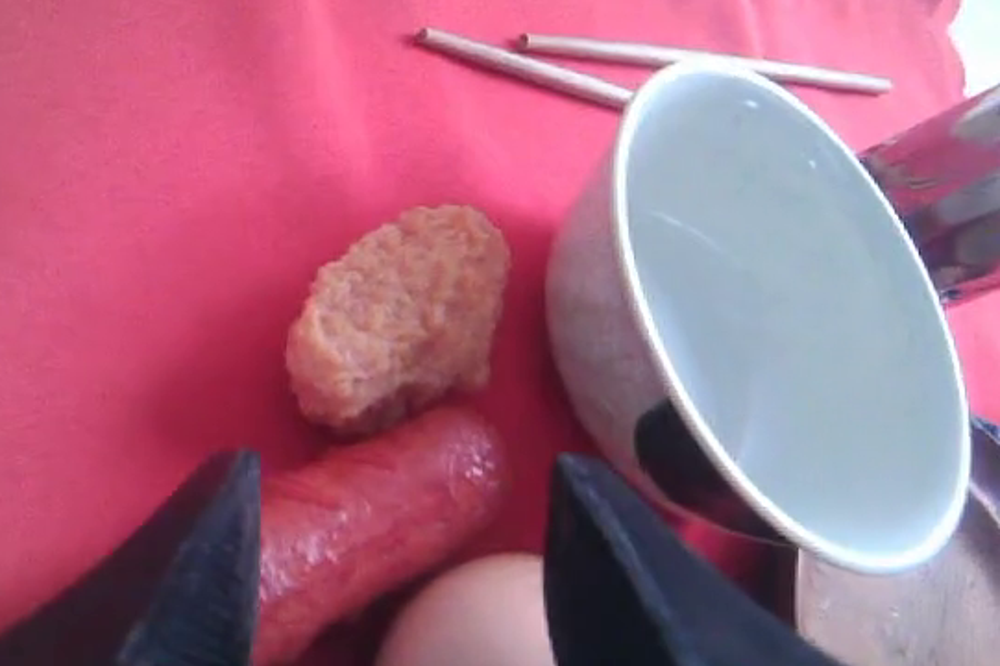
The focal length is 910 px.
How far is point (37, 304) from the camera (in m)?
0.168
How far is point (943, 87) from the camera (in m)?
0.468
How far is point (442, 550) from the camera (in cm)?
17.1
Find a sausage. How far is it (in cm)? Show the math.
Position in the image: (370, 513)
Endpoints: (314, 458), (397, 587)
Size in pixels = sqrt((397 - 314)**2 + (587 - 458)**2) = 153 px
Real size ~ 2.8 cm
Depth = focal length * real size / size in pixels = 910 * 2.8 / 153 = 16.7 cm
